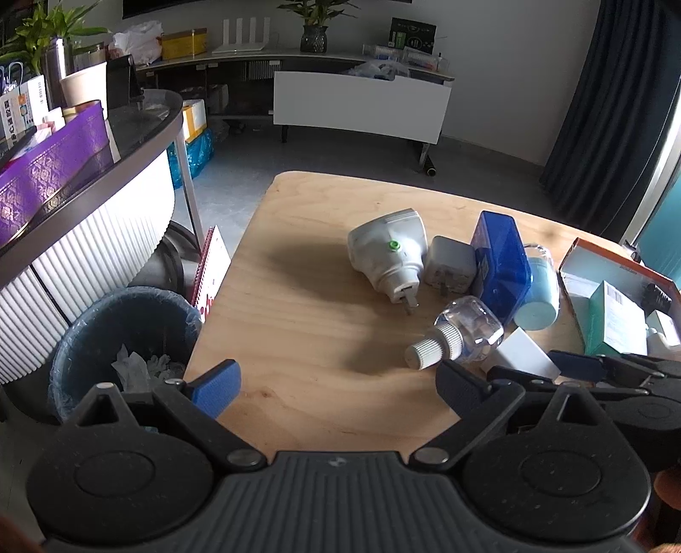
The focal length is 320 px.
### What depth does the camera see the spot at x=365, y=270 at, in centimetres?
It's roughly 23.9 centimetres from the lens.

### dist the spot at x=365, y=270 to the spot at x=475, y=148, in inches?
It comes to 60.7 inches.

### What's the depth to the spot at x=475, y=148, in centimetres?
Looks like 141.9 centimetres.

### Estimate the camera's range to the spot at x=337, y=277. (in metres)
The camera is 0.259 metres from the spot at x=337, y=277.

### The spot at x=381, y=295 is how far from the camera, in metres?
I'd say 0.251 metres.

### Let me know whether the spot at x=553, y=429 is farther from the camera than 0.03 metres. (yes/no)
yes

